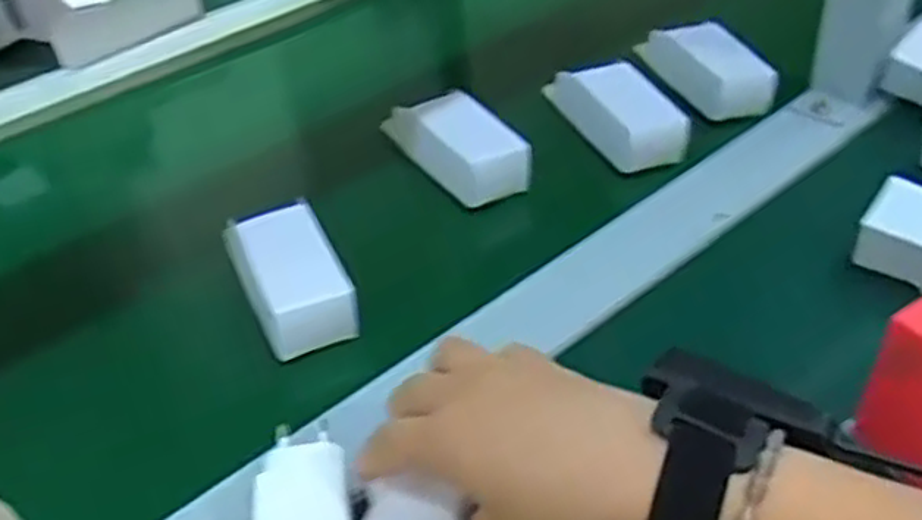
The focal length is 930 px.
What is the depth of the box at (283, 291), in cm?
52.2
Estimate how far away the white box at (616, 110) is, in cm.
63.9
